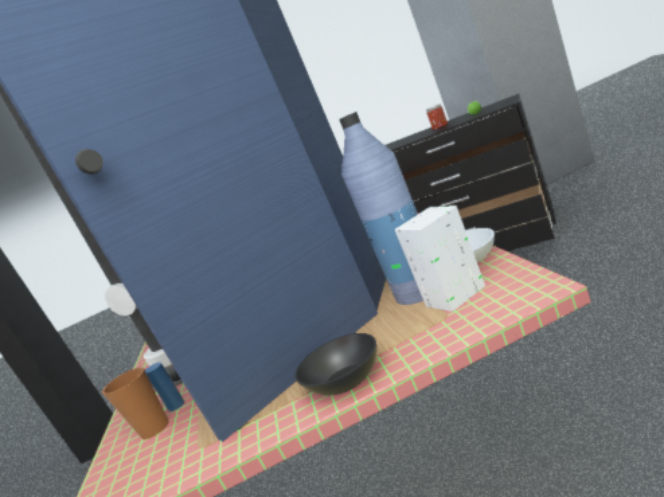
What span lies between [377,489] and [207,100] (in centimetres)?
116.2

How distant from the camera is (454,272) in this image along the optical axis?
0.785 meters

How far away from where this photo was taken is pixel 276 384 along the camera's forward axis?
769 mm

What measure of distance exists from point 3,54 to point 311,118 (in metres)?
0.441

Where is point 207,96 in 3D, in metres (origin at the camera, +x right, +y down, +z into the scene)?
(-0.161, -0.198, 0.728)

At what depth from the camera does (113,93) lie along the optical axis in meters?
0.659

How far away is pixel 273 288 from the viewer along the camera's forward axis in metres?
0.773

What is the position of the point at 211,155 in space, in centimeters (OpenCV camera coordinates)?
(-15.7, -12.2, 72.7)

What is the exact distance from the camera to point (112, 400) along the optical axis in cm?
80.8

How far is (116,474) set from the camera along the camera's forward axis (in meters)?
0.770

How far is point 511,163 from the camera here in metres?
2.433

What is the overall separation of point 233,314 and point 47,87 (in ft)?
1.106

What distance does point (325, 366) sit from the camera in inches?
30.10

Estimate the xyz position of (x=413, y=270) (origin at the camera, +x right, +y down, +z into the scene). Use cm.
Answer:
(12.4, 3.4, 81.7)

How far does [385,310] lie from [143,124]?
45.9 cm

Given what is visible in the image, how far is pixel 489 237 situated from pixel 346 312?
29.6 cm

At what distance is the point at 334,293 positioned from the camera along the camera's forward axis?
2.741 feet

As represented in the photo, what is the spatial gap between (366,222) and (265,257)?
17.7 cm
